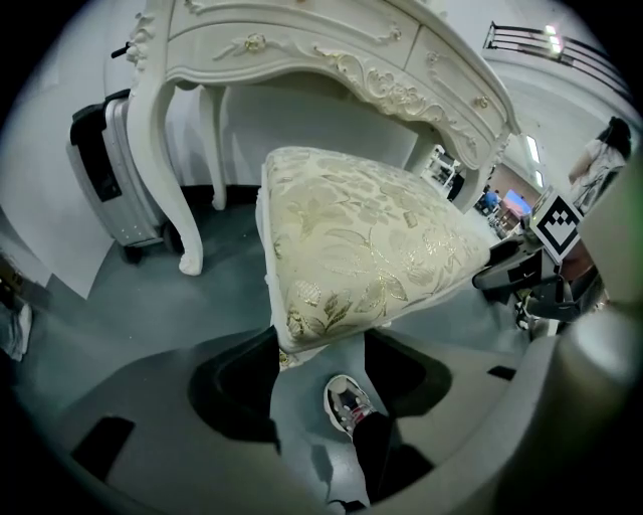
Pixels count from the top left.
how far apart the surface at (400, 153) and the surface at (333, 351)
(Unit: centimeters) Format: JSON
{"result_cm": 94.2}
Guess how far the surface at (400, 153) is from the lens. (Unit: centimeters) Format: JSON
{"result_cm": 66.1}
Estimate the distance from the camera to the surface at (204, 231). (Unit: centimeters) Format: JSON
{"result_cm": 55.5}
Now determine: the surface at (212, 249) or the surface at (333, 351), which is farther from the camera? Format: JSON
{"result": "surface at (212, 249)"}
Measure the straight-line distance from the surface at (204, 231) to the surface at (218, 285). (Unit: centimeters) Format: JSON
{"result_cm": 27.9}
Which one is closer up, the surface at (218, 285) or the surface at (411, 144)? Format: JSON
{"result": "surface at (218, 285)"}
